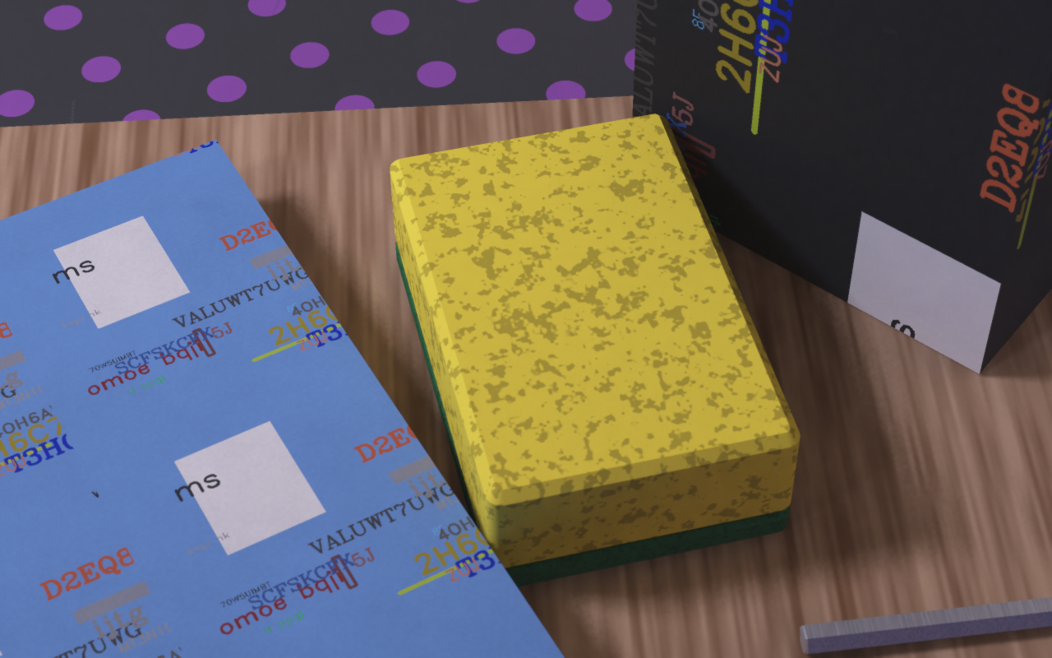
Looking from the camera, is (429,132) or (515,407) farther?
(429,132)

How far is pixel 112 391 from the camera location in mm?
419

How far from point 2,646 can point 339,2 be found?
0.663ft

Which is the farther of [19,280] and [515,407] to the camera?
[19,280]

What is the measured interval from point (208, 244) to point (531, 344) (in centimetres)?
7.9

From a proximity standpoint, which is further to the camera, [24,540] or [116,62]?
[116,62]

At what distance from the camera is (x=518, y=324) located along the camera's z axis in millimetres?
411

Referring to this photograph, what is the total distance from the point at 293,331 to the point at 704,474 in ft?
0.30

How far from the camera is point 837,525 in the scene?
0.42 m

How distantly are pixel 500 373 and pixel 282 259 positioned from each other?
6.3 cm

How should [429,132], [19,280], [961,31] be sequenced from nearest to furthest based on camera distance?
[961,31] < [19,280] < [429,132]

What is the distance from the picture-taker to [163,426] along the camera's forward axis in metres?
0.41

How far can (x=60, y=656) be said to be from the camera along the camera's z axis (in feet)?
1.24

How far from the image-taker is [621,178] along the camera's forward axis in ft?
1.43

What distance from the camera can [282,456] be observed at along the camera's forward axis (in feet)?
1.34

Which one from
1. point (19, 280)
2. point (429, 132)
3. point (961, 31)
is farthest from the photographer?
point (429, 132)

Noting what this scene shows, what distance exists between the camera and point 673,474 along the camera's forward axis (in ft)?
1.28

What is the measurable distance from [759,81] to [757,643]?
0.11 metres

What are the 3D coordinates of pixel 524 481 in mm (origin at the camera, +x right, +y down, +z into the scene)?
(0, 27, 386)

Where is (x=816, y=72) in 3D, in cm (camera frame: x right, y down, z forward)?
(5.6, -5.0, 41.6)

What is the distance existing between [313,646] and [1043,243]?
0.549ft

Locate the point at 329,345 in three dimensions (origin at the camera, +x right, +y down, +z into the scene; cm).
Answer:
(-3.9, 0.3, 42.6)

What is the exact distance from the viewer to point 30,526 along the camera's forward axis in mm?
397
